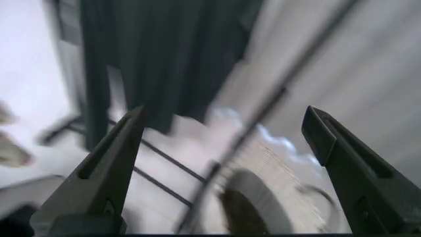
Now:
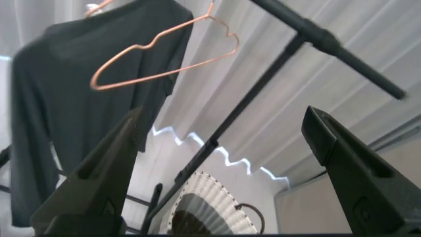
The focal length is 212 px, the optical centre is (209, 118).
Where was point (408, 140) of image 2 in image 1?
out of view
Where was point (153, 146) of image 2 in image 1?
[212, 124]
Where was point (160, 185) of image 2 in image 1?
[213, 161]
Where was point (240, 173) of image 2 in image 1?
[303, 169]
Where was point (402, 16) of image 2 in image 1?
out of view
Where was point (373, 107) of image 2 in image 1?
out of view
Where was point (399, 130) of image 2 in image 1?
out of view
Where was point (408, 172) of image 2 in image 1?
out of view
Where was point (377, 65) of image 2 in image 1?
out of view
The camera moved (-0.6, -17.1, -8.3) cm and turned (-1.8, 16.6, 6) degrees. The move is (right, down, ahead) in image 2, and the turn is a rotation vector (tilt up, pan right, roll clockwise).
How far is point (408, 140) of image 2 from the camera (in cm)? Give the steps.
In image 1: out of view, so can't triangulate
Estimated depth ≈ 104.9 cm
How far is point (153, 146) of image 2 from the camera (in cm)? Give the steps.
In image 1: (212, 124)
Lens distortion: small
Corrected for the turn = (212, 124) rotated by (1.8, -16.6, -6) degrees = (149, 120)
Parallax in y = 120 - 146 = -26 px
Pixels from centre = 120 - 118 = 2 px
Depth = (focal length * move down - pixels from centre * move ahead) / parallax = (212 * (-17.1) - 2 * (-8.3)) / (-26) = (-3625.2 - (-16.6)) / (-26) = -3608.6 / (-26) = 138.8 cm
